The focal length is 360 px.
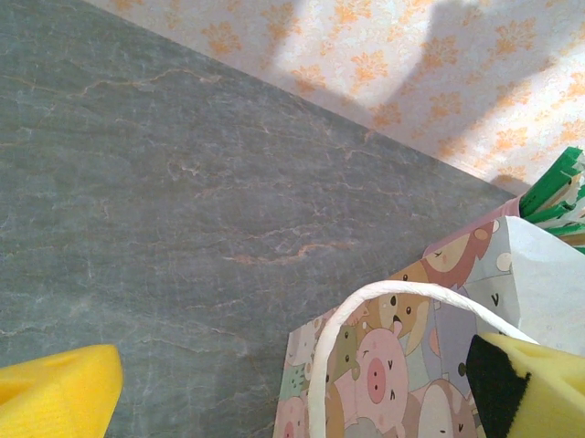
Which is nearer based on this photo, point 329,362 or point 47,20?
point 329,362

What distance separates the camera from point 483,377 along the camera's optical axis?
0.279 feet

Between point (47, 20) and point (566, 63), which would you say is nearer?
point (47, 20)

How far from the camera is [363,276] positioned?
0.465m

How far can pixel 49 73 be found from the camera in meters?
0.419

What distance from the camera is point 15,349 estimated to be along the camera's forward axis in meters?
0.287

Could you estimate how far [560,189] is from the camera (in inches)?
13.83

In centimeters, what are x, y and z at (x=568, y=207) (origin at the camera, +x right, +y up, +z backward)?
(26.6, 1.2, -33.8)

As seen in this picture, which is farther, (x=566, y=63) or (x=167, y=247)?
(x=566, y=63)

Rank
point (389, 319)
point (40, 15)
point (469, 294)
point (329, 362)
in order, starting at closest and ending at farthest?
point (469, 294) → point (389, 319) → point (329, 362) → point (40, 15)

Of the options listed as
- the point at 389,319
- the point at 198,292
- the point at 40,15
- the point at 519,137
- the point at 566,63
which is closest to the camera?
the point at 389,319

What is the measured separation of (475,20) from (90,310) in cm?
56.0

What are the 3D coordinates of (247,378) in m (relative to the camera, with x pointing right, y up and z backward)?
(-0.040, -0.154, -0.349)

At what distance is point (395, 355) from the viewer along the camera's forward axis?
21.6cm

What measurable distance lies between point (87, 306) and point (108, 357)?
0.275 m

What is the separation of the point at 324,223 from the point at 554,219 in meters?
0.250

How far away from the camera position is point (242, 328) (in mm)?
369

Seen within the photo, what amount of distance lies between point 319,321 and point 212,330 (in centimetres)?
10.8

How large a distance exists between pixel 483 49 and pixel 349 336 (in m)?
0.450

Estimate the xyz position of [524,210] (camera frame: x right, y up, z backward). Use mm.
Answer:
(263, 11, -397)

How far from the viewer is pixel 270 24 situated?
1.624 feet

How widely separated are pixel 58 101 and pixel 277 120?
0.918 ft

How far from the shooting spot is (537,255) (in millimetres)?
170
